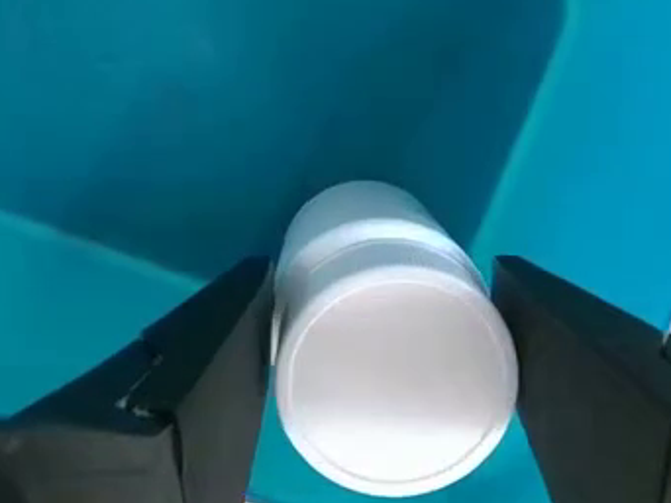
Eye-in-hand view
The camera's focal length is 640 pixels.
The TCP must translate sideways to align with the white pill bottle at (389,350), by 0.3 centimeters to the left.
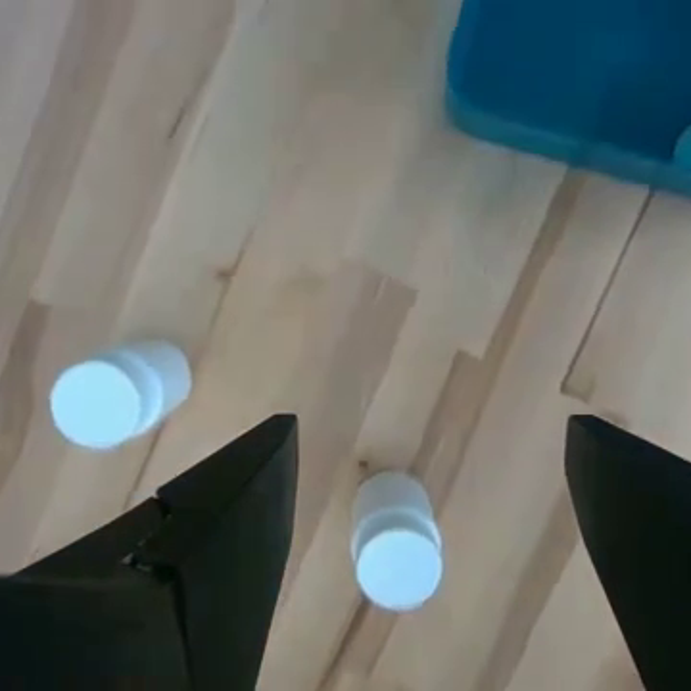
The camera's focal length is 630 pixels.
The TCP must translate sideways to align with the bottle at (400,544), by 0.6 centimeters to the left.
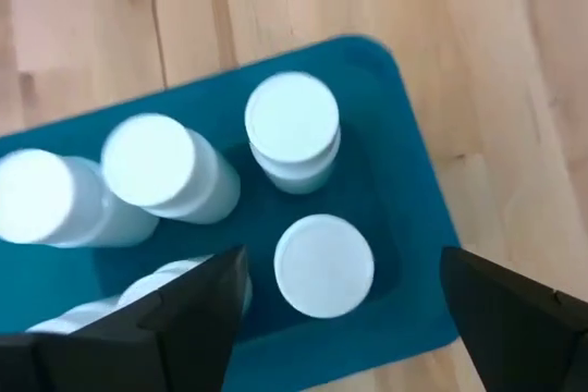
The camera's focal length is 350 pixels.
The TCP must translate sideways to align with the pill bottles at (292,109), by 1.8 centimeters to the left.
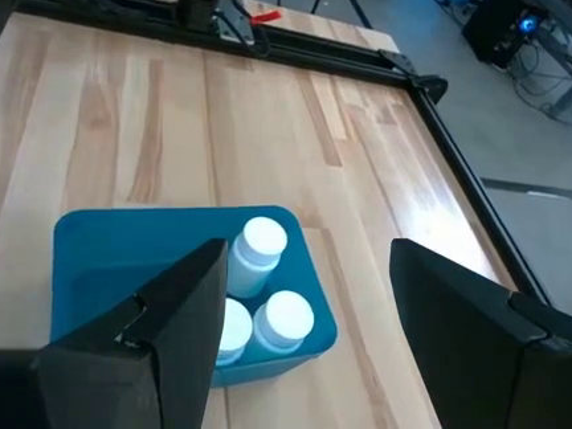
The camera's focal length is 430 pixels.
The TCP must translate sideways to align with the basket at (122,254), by 13.7 centimeters to the left.
